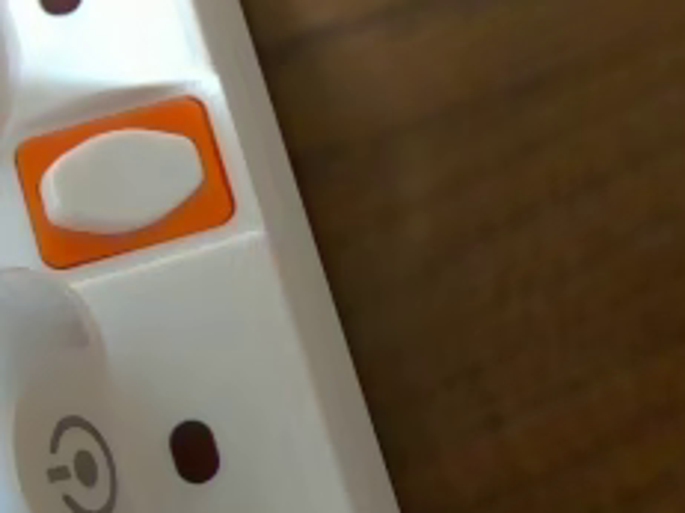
What's the actual width across the orange switch at (x=117, y=161)?
0.6 inches

How long is the orange switch at (x=117, y=161) please?
0.9 inches

